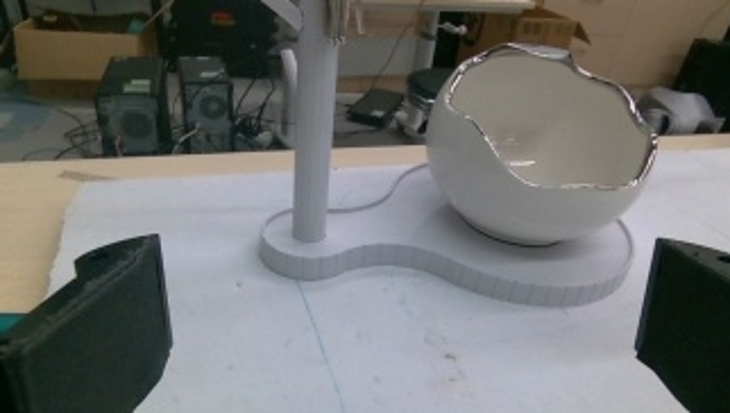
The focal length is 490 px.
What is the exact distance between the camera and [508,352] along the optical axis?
25.2 centimetres

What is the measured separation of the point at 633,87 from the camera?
3147mm

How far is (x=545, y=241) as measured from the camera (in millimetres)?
302

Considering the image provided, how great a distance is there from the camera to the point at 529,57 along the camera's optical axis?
0.32m

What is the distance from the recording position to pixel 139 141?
4.729ft

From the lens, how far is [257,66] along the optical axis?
2.82 metres

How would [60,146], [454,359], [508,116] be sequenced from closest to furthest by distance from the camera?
[454,359]
[508,116]
[60,146]

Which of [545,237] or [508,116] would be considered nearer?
[545,237]

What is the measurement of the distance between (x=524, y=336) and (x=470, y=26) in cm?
261.6

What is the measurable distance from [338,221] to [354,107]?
2.16m

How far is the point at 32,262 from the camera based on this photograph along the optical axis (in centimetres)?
29.2

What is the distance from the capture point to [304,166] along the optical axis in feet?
0.90

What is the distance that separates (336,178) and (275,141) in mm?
1693

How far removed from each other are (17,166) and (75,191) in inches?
2.86

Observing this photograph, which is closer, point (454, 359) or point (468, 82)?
point (454, 359)

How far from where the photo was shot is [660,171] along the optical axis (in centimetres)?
48.4

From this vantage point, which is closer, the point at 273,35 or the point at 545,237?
the point at 545,237

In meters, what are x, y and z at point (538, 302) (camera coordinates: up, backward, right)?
(-0.056, -0.286, 0.101)

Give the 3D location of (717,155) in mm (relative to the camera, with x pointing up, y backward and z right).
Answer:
(55, -544, 384)

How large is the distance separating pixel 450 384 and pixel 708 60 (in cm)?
328.9

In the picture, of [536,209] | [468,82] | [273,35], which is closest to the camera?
[536,209]

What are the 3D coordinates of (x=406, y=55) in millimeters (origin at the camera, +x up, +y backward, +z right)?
(631, -2100, 175)

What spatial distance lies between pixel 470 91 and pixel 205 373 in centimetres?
23.7
